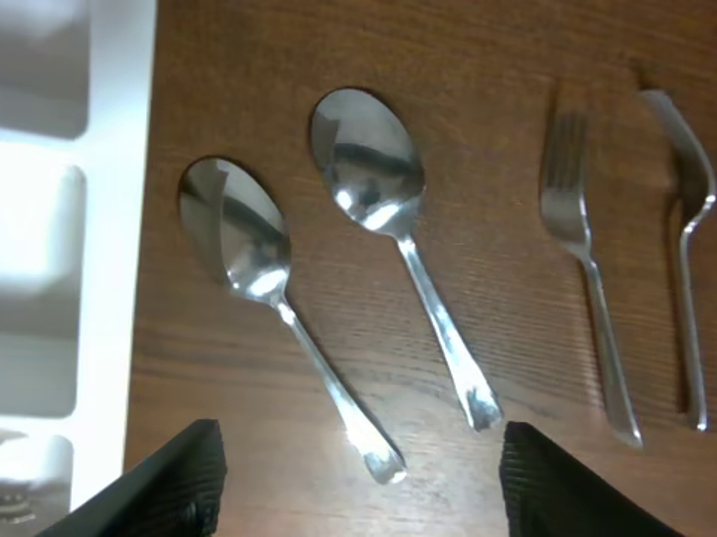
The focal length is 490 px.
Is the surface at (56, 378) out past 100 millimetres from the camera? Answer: yes
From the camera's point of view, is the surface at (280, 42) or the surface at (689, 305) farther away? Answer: The surface at (689, 305), I'd say.
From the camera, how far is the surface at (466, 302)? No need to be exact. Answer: 246 millimetres.
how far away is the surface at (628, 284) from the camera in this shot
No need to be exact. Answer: Maybe 258 millimetres.
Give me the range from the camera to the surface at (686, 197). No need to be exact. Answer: 247 millimetres, roughly.
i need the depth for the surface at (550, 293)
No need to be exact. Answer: The depth is 252 millimetres.
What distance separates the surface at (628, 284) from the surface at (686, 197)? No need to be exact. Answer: Approximately 52 millimetres.
